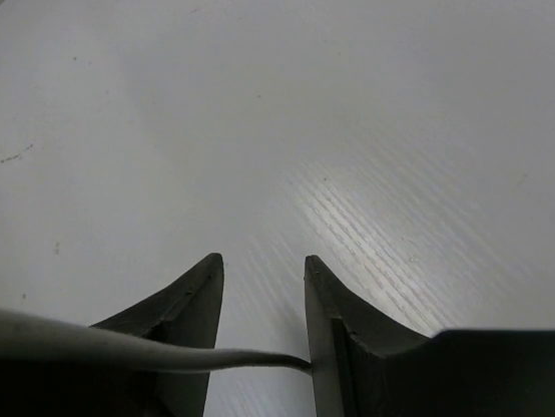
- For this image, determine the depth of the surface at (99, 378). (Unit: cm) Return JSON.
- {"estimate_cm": 4.9}
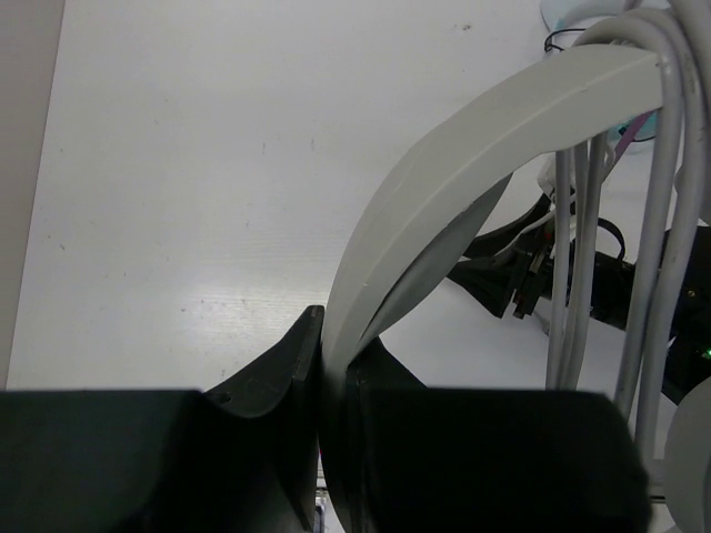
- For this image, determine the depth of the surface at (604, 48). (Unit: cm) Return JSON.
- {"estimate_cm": 7.9}
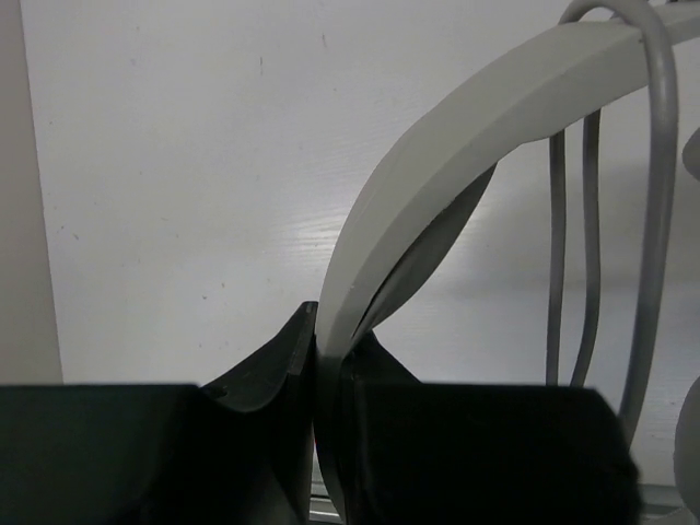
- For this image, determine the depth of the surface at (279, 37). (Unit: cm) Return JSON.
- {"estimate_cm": 38.8}
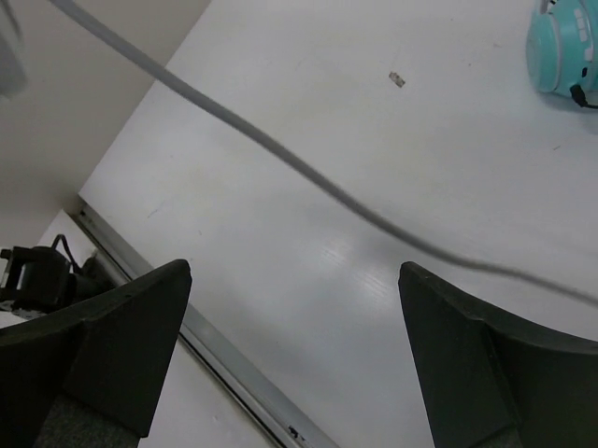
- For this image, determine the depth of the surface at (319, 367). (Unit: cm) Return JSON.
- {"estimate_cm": 36.9}
